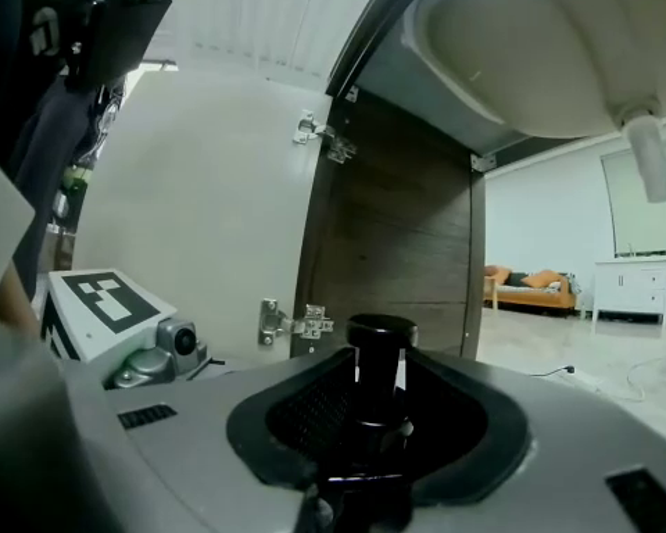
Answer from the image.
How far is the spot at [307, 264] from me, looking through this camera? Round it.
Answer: 31 cm
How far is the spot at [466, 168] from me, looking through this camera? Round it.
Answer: 42 cm
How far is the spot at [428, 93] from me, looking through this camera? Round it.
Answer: 30 cm
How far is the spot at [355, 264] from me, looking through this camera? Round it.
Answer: 34 cm
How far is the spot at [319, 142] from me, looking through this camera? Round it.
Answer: 29 cm
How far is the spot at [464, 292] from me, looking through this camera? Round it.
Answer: 42 cm
